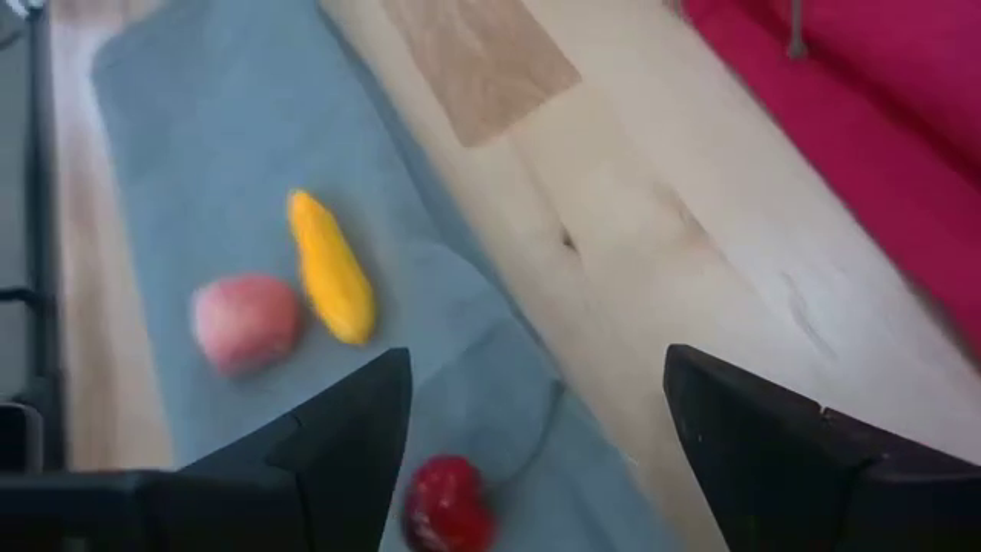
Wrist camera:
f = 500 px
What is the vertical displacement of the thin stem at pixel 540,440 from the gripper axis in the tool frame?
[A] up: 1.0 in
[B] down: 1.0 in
[B] down: 1.0 in
